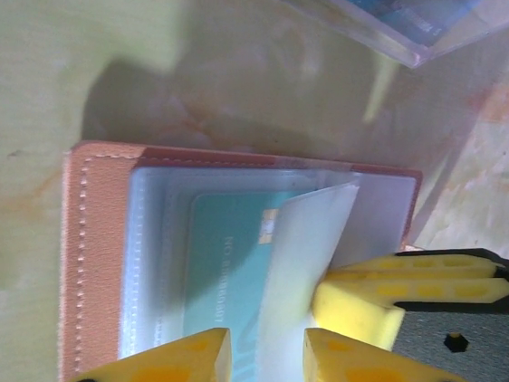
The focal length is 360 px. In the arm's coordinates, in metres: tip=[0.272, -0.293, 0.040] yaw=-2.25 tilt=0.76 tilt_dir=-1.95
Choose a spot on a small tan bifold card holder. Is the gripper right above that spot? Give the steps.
Small tan bifold card holder: pixel (100, 167)
Going straight down, the gripper lands at: (233, 301)
Error right in the image ≈ -0.030 m
Error up in the image ≈ 0.042 m
Image right, in the arm's axes = (cos(yaw), sin(yaw)) = (cos(-2.25), sin(-2.25)) = (-0.628, -0.778)
Image up, in the arm's axes = (-sin(yaw), cos(yaw)) = (0.778, -0.628)
Move = error right * image right + error up * image up = -0.030 * (-0.628, -0.778) + 0.042 * (0.778, -0.628) = (0.052, -0.003) m
Goal = tip + move = (0.272, -0.293) + (0.052, -0.003) = (0.324, -0.296) m
Distance to move = sqrt(0.052^2 + (-0.003)^2) = 0.052 m
Lined up (within 0.02 m)? 0.052 >= 0.02, so no
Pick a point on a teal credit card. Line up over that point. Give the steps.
Teal credit card: pixel (231, 224)
Going straight down, the gripper lands at: (233, 301)
Error right in the image ≈ 0.000 m
Error up in the image ≈ 0.024 m
Image right, in the arm's axes = (cos(yaw), sin(yaw)) = (cos(-2.25), sin(-2.25)) = (-0.628, -0.778)
Image up, in the arm's axes = (-sin(yaw), cos(yaw)) = (0.778, -0.628)
Move = error right * image right + error up * image up = 0.000 * (-0.628, -0.778) + 0.024 * (0.778, -0.628) = (0.019, -0.015) m
Goal = tip + move = (0.272, -0.293) + (0.019, -0.015) = (0.291, -0.308) m
Distance to move = sqrt(0.019^2 + (-0.015)^2) = 0.024 m
Lined up to begin with (within 0.02 m)? 0.024 >= 0.02, so no
